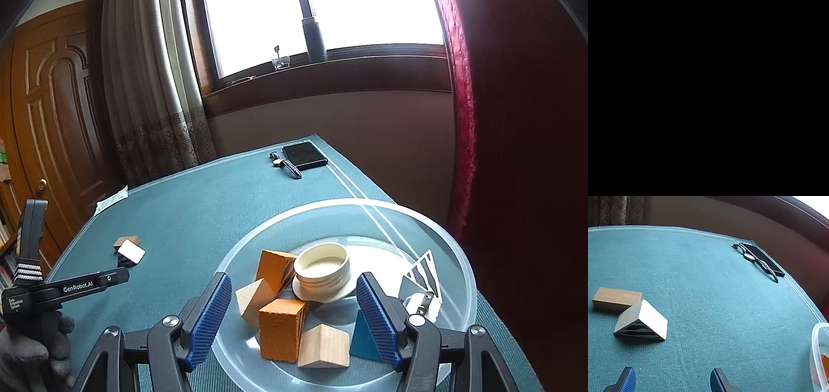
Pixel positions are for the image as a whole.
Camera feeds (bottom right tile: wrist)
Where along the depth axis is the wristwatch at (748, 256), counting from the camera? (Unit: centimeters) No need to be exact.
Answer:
The wristwatch at (748, 256) sits about 45 centimeters away.
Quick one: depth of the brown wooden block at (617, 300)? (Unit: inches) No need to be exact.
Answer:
Around 7 inches.
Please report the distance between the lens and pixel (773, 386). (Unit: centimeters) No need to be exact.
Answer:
I'd estimate 16 centimeters.
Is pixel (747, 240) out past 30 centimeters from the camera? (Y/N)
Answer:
Y
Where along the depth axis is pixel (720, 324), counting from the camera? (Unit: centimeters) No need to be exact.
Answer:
That's 21 centimeters.
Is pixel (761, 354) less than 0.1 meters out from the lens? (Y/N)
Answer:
N
